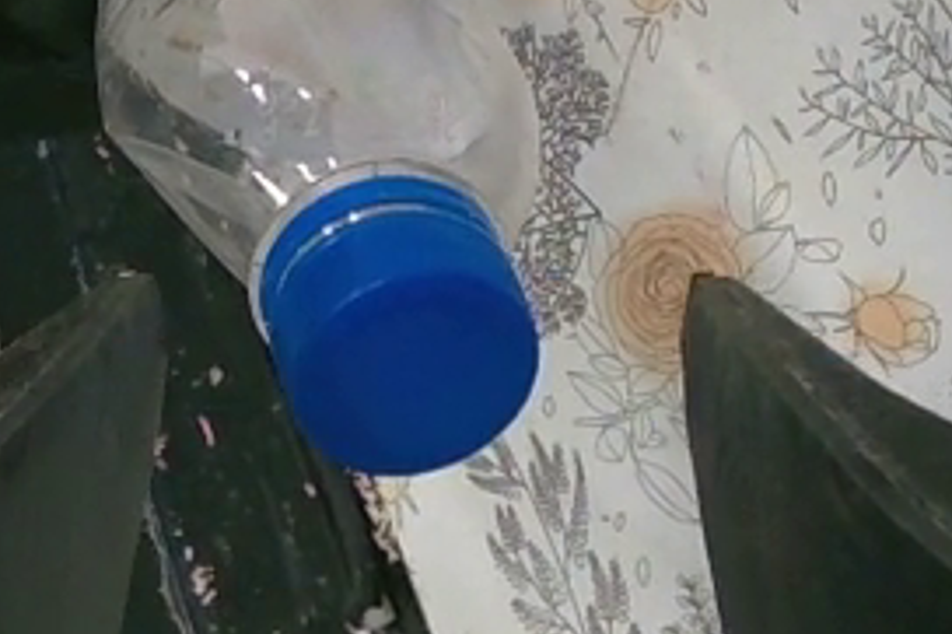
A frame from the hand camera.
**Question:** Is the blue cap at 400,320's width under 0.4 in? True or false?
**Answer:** false

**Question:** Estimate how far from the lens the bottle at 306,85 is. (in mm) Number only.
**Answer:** 182

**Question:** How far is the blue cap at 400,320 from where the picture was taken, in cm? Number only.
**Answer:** 15.0

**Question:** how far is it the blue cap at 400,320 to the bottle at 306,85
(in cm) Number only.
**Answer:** 4.4

